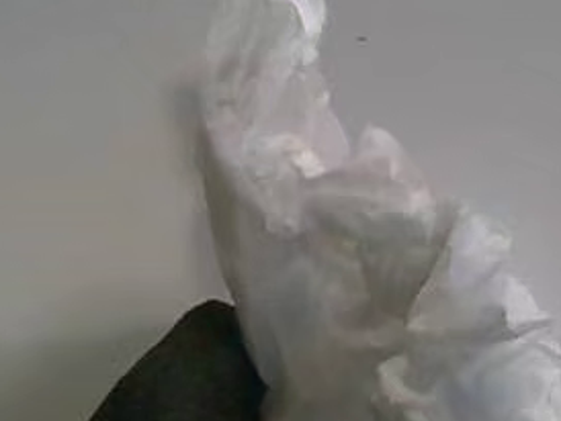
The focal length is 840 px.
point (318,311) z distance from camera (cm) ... 8.0
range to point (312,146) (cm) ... 10.1
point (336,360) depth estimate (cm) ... 7.6
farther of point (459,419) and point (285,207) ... point (285,207)
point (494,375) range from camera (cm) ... 6.7
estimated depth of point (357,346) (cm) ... 7.5
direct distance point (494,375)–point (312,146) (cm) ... 4.2
